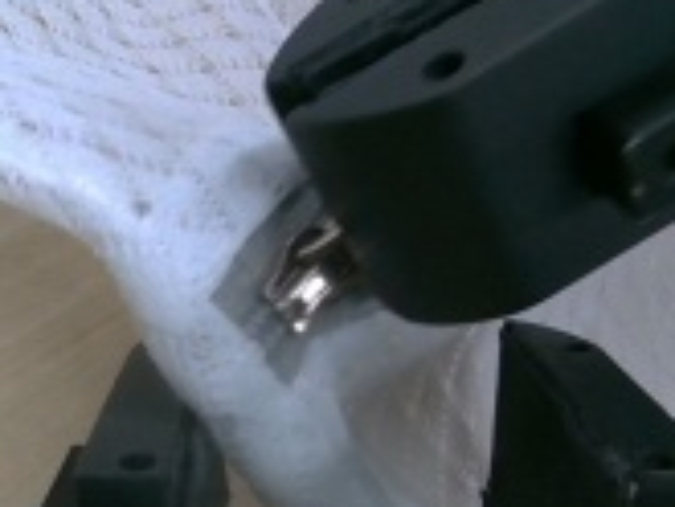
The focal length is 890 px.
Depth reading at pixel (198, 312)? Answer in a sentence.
Along the camera's viewing axis, pixel (198, 312) is 8.1 cm out.
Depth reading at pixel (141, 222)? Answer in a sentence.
Along the camera's viewing axis, pixel (141, 222) is 7.9 cm out.
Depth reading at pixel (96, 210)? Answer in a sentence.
Along the camera's viewing axis, pixel (96, 210) is 7.9 cm out.
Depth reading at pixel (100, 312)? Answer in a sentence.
Along the camera's viewing axis, pixel (100, 312) is 13.3 cm out.
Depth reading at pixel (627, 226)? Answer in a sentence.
Along the camera's viewing axis, pixel (627, 226) is 6.5 cm out.
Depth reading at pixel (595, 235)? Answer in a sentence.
Along the camera's viewing axis, pixel (595, 235) is 6.5 cm out.
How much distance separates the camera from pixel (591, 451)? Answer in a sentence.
Pixel (591, 451) lies at roughly 7.5 cm from the camera.
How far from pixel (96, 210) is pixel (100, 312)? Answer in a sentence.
Measured point to point, pixel (100, 312) and pixel (96, 210) are 5.7 cm apart.
